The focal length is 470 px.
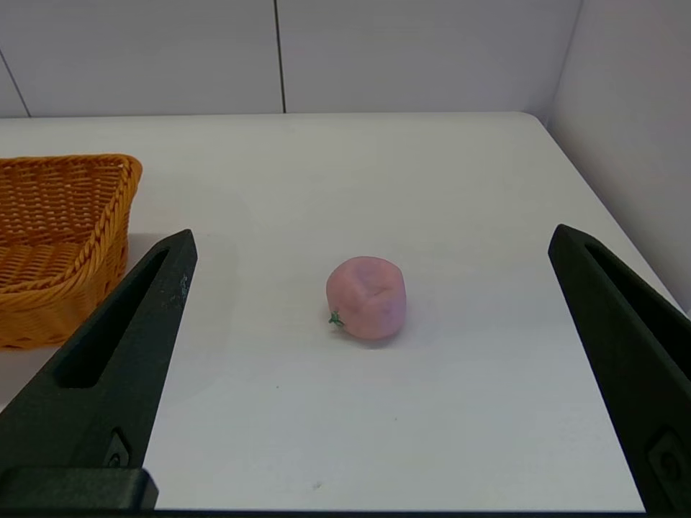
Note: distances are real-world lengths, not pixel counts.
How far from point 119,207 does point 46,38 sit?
1.432 ft

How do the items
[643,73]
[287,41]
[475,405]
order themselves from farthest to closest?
1. [287,41]
2. [643,73]
3. [475,405]

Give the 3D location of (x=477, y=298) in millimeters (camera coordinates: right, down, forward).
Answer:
(121, 37, 444)

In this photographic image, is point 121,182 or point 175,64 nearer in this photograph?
point 121,182

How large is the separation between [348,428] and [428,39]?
55.6 cm

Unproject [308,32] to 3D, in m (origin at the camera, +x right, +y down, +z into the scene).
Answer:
(-0.051, -0.318, 0.648)

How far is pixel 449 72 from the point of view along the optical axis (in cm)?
69.9

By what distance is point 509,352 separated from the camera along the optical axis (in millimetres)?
398

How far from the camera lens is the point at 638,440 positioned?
9.1cm

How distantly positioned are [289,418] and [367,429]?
0.057 metres

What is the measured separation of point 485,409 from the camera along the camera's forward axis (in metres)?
0.355

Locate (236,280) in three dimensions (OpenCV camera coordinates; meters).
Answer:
(-0.105, 0.021, 0.443)

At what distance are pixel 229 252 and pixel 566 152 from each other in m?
0.523

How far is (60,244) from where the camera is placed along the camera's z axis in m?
0.469

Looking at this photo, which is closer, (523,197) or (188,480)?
(188,480)

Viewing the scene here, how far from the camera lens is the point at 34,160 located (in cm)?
42.7

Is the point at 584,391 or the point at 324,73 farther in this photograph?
the point at 324,73

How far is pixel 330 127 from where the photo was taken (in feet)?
2.283

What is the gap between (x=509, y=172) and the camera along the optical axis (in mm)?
623

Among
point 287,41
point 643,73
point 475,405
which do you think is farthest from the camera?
point 287,41

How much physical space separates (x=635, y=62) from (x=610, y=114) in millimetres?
65

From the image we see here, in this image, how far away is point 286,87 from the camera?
0.697 metres

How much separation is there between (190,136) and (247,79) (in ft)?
0.397
